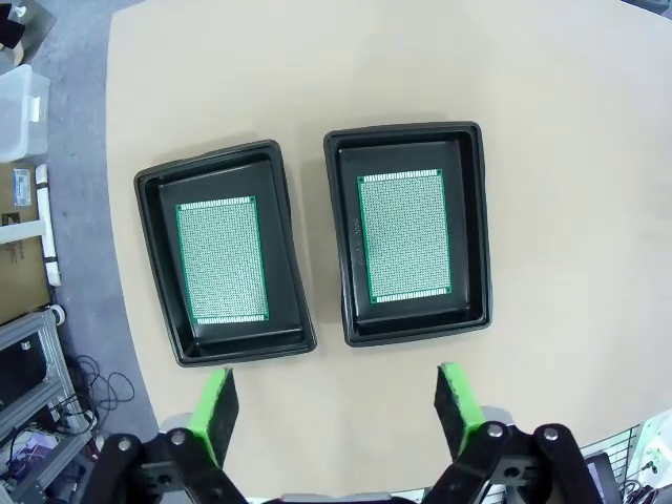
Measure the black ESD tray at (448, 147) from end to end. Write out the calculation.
True size ≈ 19.4 cm
Edges: (401, 124), (423, 339)
Size in the image = √((423 − 401)² + (339 − 124)²) = 216 px
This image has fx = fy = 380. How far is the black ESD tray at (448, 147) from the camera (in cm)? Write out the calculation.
Distance = focal length × true size / size in the image = 380 × 19.4 / 216 = 34.1 cm
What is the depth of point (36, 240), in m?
1.191
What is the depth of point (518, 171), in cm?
33.8
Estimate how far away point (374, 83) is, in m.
0.323
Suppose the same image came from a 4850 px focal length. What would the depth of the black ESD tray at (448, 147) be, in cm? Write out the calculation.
Distance = focal length × true size / size in the image = 4850 × 19.4 / 216 = 435.6 cm
